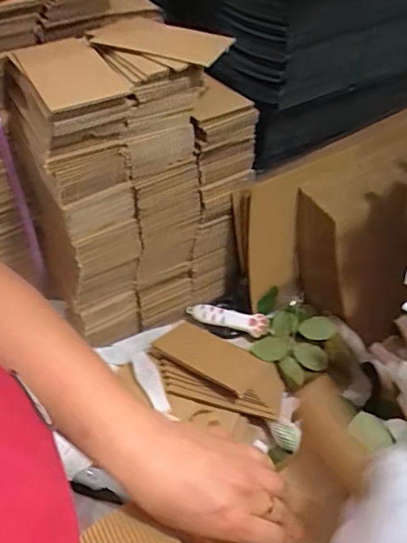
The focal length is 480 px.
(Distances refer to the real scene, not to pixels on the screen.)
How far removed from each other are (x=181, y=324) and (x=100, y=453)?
390 mm

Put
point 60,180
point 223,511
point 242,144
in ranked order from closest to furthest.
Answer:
1. point 223,511
2. point 60,180
3. point 242,144

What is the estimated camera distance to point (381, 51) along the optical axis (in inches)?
23.38

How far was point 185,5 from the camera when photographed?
620 mm

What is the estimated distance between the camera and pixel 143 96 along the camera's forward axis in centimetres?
47.1

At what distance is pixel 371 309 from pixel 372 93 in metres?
0.290

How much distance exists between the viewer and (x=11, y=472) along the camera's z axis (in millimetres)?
184

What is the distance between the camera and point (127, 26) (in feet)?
1.771

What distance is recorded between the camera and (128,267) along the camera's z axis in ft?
1.945

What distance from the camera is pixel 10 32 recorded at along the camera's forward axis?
1.682 feet

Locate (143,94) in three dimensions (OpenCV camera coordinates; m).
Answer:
(-0.059, -0.173, 0.469)

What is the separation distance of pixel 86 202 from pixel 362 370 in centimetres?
38.3

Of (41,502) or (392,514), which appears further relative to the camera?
(392,514)

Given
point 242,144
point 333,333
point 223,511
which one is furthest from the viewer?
point 333,333

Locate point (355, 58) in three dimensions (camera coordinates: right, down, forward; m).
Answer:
(0.180, -0.253, 0.577)

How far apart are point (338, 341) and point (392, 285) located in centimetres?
10.1

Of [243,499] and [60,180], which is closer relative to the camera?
[243,499]

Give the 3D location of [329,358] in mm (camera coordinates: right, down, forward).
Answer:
(164, 113, 631)

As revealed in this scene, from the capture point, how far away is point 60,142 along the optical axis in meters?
0.453

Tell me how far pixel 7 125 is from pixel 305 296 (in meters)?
0.459

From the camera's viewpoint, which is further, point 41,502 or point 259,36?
point 259,36

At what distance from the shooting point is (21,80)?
476 mm

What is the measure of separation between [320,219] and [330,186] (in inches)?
2.21
